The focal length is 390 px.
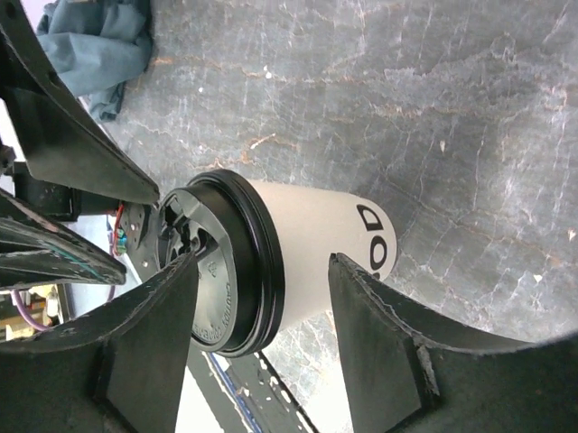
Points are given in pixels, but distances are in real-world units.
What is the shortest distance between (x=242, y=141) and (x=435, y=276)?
20.5cm

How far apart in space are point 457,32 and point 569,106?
0.220 feet

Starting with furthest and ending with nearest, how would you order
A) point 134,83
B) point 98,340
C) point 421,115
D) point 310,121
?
point 134,83 → point 310,121 → point 421,115 → point 98,340

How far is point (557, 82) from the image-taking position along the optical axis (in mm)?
177

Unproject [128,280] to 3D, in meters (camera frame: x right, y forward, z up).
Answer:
(-0.239, 0.567, -0.095)

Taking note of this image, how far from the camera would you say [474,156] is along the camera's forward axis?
204 mm

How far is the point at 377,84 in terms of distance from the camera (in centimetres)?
24.4

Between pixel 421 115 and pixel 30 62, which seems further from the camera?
pixel 421 115

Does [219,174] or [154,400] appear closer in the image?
[154,400]

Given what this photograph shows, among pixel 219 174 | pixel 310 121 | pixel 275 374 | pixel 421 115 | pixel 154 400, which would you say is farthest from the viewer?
pixel 275 374

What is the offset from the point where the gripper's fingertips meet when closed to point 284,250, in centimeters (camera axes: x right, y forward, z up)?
(0.9, 1.4, 0.3)

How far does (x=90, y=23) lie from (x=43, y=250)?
1.340 ft

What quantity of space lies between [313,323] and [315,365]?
0.033m

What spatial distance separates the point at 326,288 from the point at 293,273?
2.7cm

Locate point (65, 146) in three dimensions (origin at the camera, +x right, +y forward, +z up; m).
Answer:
(-0.118, 0.199, 0.037)

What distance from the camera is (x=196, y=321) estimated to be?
17.9 centimetres

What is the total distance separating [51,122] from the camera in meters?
0.189

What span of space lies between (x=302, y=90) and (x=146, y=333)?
0.796ft

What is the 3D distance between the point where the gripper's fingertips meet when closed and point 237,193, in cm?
3.2

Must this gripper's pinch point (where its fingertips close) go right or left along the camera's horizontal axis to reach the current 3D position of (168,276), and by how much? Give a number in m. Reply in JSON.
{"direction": "left", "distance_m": 0.025}

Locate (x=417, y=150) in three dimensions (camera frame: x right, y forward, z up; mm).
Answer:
(73, 227, 38)

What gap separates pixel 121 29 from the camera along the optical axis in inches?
18.16

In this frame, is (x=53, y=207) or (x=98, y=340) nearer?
(x=98, y=340)

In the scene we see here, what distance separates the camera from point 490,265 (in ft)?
0.660

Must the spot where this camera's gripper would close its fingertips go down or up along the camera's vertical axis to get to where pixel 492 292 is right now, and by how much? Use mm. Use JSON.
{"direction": "down", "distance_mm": 21}

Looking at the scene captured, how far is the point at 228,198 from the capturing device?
0.541 feet

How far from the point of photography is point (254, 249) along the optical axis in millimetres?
158
